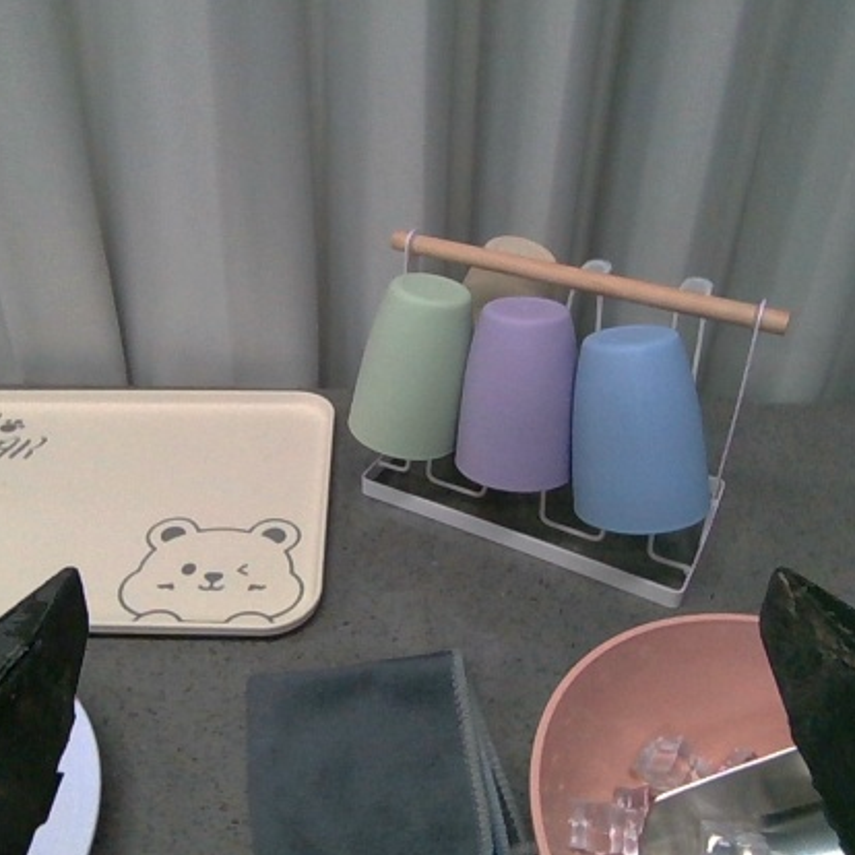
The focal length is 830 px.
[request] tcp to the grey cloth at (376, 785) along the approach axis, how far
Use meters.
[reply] about 0.175 meters
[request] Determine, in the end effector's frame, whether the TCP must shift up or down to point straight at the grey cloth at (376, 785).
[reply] down
